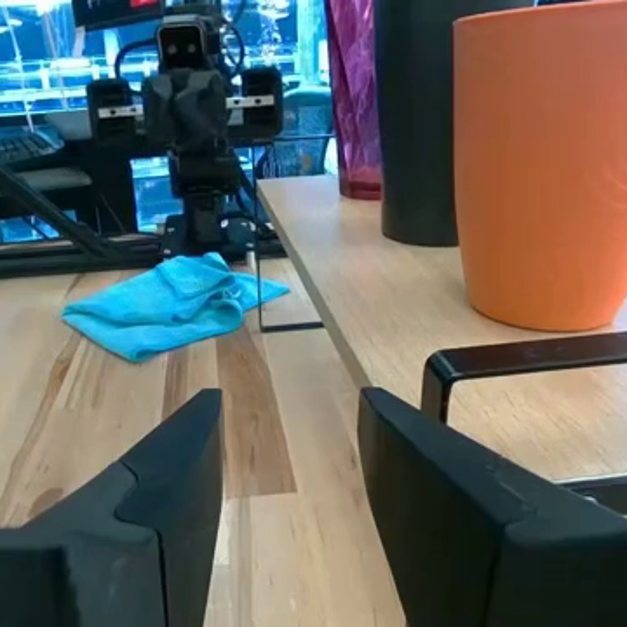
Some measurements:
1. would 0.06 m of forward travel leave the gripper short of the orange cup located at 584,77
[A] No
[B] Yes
[B] Yes
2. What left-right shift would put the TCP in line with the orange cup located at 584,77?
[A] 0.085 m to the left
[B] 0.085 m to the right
[B] 0.085 m to the right
